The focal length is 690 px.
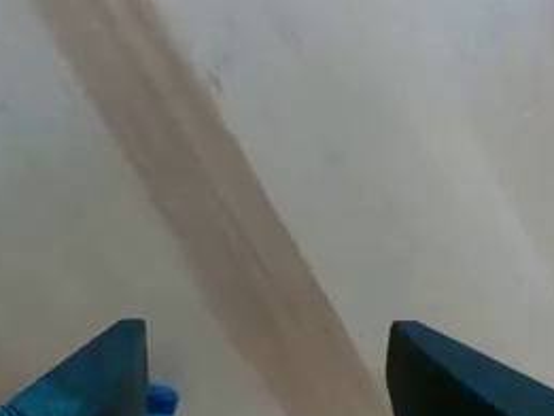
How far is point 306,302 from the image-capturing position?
0.13 meters

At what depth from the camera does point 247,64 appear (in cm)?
13.1

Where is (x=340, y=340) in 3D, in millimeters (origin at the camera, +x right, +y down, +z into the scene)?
(12, 26, 135)

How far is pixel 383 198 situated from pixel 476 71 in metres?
0.03

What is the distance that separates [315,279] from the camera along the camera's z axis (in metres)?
0.13

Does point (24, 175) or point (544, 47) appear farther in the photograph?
point (544, 47)

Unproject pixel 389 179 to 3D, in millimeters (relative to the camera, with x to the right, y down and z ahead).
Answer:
(22, -5, 138)

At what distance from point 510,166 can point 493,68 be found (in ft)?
0.07

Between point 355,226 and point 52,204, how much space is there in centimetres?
5.7

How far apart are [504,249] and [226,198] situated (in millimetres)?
59

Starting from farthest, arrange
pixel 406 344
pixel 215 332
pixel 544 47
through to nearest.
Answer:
1. pixel 544 47
2. pixel 215 332
3. pixel 406 344

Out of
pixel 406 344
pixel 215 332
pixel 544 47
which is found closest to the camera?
pixel 406 344

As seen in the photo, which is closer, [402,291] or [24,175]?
[24,175]

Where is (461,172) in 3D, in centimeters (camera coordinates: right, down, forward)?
(3.7, -0.7, 14.3)

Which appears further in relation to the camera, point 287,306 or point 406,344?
point 287,306

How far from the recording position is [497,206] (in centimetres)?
14.5

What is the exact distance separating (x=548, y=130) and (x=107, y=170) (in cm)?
9.1

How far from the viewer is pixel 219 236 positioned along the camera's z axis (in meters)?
0.13

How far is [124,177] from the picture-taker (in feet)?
0.41

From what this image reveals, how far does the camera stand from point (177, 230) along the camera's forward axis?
0.414 feet

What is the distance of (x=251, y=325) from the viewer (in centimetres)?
13.0

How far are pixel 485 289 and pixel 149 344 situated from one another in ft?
0.23

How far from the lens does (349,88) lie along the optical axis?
136 mm
